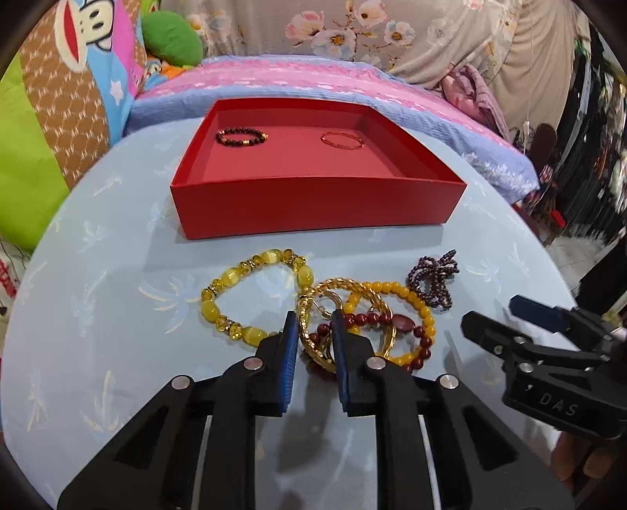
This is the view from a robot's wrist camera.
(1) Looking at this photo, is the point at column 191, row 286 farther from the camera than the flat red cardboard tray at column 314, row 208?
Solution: no
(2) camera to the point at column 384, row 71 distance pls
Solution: Maybe 0.970 m.
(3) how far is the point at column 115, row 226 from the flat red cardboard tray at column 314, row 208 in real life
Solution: Around 0.182 m.
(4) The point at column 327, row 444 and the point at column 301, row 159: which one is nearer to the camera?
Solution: Closer: the point at column 327, row 444
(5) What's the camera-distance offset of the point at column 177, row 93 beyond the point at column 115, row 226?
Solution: Something like 0.195 m.
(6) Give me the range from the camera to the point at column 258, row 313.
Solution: The depth is 0.139 m.
